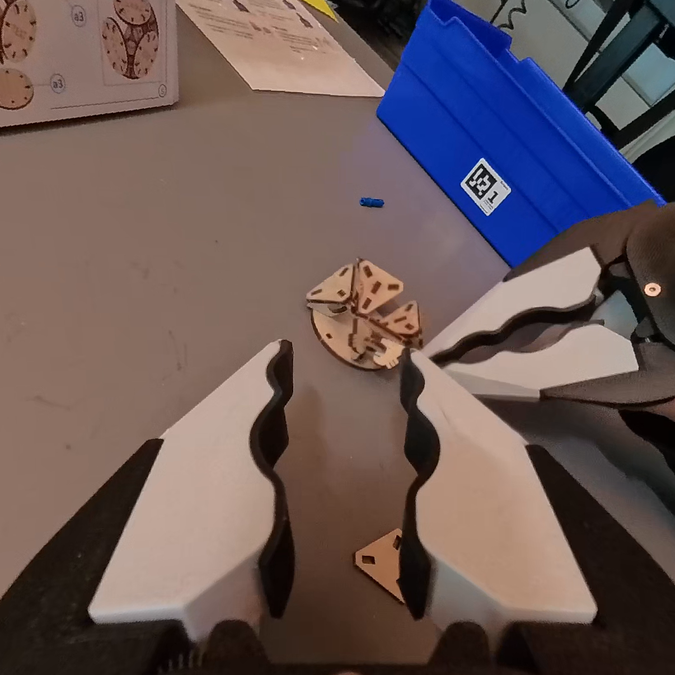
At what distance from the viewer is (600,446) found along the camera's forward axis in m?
0.32

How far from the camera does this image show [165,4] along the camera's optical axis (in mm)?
258

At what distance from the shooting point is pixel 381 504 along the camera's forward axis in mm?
191

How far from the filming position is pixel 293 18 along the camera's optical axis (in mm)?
508

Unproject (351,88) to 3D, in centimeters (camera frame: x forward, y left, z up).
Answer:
(48.2, -1.6, 23.7)

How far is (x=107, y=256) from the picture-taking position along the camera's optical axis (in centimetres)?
19.9

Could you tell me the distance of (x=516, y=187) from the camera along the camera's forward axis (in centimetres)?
40.8

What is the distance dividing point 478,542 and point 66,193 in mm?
218

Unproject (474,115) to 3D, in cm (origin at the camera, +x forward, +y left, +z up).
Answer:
(41.3, -12.0, 18.4)

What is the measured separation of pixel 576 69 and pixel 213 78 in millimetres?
1400

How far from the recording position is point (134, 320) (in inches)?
7.33

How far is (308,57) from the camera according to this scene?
0.47m

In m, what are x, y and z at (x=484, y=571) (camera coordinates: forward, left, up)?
(0.063, -0.022, -0.036)

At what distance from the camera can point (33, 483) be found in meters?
0.13
